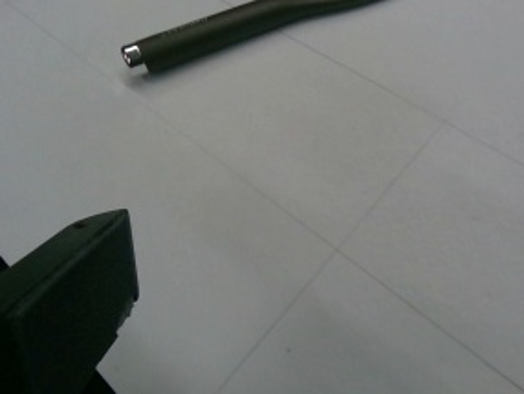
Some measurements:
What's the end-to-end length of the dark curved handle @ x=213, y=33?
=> 0.108 meters.
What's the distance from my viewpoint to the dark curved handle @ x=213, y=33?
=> The camera is 0.234 meters from the dark curved handle @ x=213, y=33.
